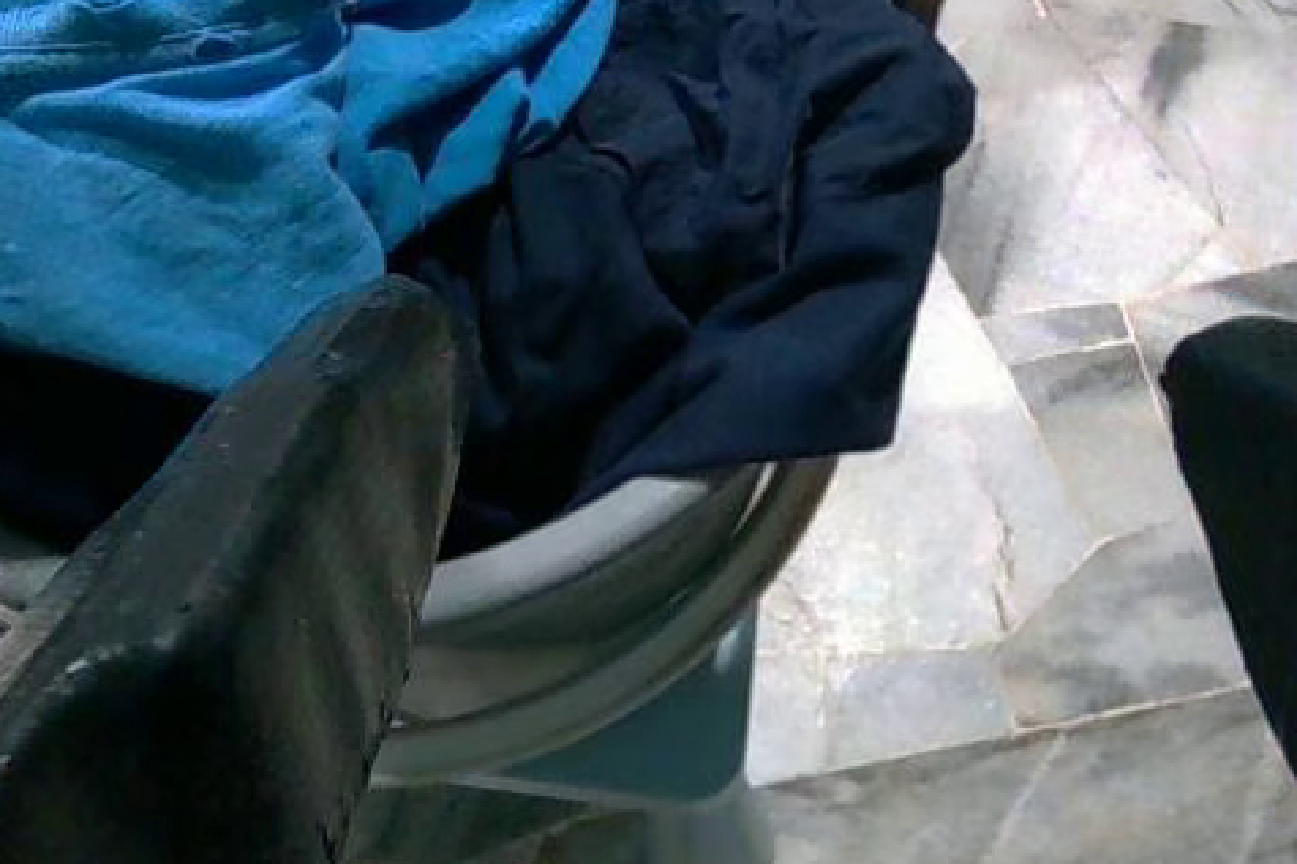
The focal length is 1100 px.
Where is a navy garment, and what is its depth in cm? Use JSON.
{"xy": [690, 279], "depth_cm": 31.3}
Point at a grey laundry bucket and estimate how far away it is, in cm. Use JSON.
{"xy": [516, 688], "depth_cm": 34.6}
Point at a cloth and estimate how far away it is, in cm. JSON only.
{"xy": [205, 23], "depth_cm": 24.5}
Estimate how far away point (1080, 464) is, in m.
0.937
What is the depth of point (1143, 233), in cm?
107.8
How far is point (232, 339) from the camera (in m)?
0.249
